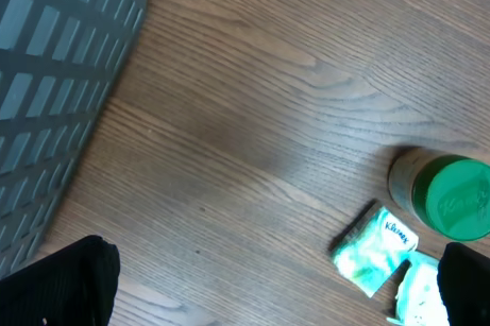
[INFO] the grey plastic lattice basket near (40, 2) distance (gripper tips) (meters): 0.161
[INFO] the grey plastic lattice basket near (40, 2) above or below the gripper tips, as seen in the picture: above
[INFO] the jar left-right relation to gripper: right
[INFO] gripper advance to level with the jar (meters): 0.149
